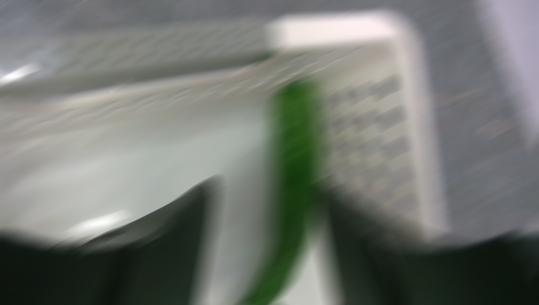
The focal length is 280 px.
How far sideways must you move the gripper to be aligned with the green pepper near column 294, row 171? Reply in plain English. Lining my fingers up with the green pepper near column 294, row 171 takes a sideways move of 1.7 cm right.
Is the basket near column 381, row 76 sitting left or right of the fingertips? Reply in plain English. For alignment with the basket near column 381, row 76, the direction of travel is right.
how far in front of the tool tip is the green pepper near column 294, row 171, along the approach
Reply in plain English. The fingertips would come level with the green pepper near column 294, row 171 after a forward move of 1.4 cm.
